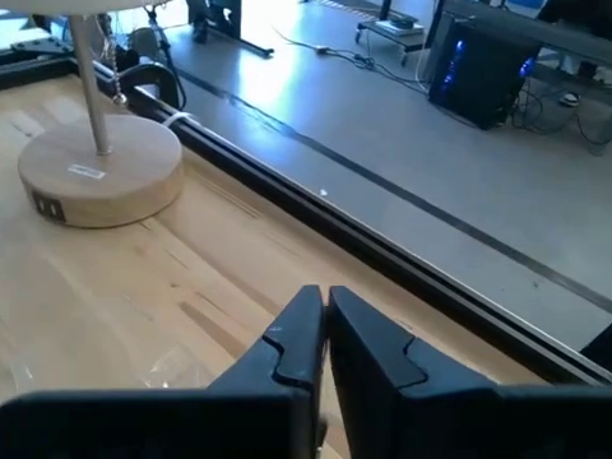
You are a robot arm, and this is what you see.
For this image, is pixel (x=491, y=109) less than 18ft away from the camera? Return JSON.
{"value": true}

For this image, is pixel (x=541, y=358) less than 0.5ft away from the camera? Return JSON.
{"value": false}

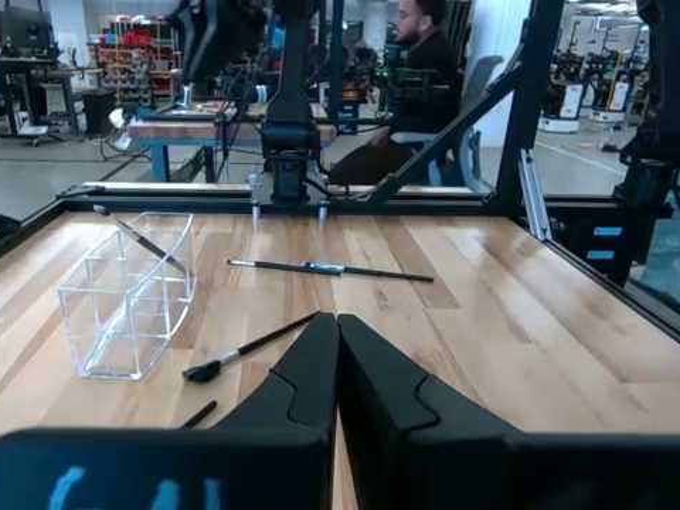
For this image, is pixel (x=431, y=411) less than 0.1ft away from the camera? Return JSON.
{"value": false}

For this image, is pixel (x=82, y=169) less than 6ft away from the camera? Return JSON.
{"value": false}

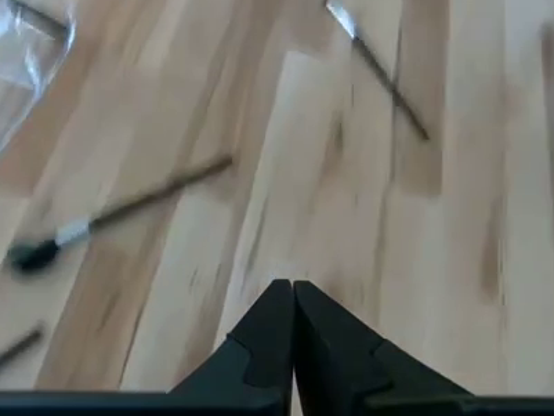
For this image, is pixel (x=118, y=161) less than 0.5ft away from the camera? Return JSON.
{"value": false}

For this image, is pixel (x=72, y=53) less than 0.75ft away from the camera? Return JSON.
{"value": false}

